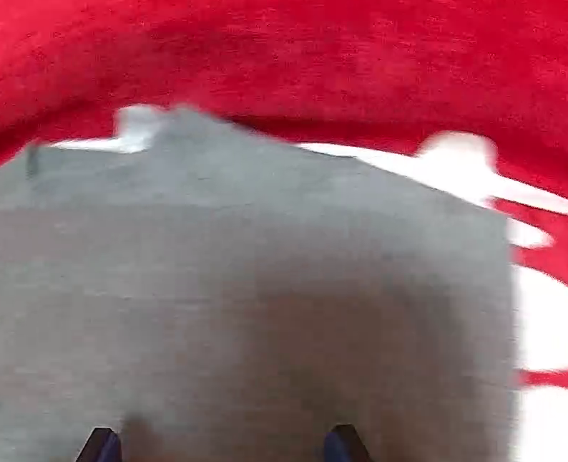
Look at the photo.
What's the range from the camera to the spot at pixel column 236, row 265? Use a full sentence.

The depth of the spot at pixel column 236, row 265 is 17.4 cm.

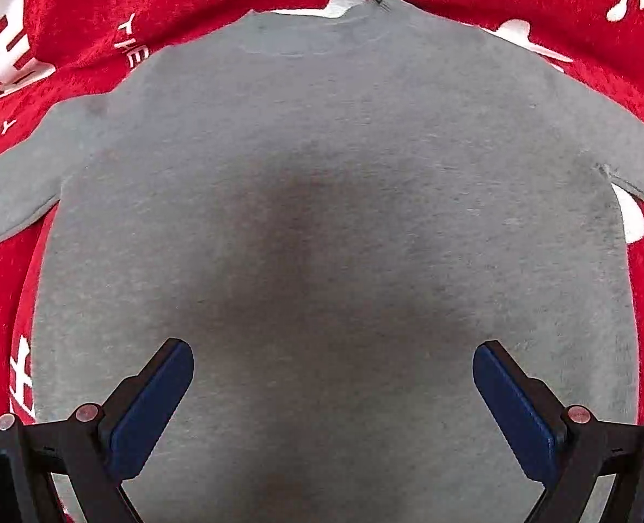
What's the range from the camera to the spot at pixel column 486, row 260? Use a full sentence.

The depth of the spot at pixel column 486, row 260 is 16.9 cm.

